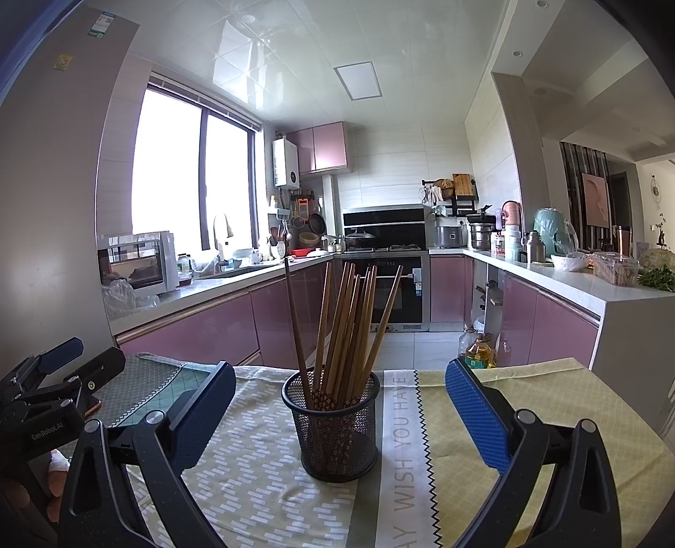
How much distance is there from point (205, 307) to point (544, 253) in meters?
1.559

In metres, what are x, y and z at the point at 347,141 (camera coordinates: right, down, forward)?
(0.097, -1.668, 2.529)

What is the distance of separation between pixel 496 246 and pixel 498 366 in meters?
0.847

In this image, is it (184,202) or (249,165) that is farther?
(249,165)

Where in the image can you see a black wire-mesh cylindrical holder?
[336, 426]

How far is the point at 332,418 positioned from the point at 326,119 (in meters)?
2.902

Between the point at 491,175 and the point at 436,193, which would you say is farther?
the point at 436,193

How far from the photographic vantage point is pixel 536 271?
2.501 feet

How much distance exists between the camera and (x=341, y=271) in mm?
2477

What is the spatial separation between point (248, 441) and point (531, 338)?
1.017 metres

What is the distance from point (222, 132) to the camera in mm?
1794

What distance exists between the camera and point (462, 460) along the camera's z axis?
0.203m

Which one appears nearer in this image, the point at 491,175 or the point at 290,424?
the point at 290,424

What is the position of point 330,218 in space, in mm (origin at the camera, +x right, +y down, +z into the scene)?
(-102, -833, 2888)

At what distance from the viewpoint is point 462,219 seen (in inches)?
98.85

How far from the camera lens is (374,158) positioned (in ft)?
8.737

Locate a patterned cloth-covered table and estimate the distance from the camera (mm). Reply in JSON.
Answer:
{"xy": [270, 489], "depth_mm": 193}

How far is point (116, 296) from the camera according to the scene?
52.6 centimetres

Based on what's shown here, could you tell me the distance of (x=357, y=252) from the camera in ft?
7.904
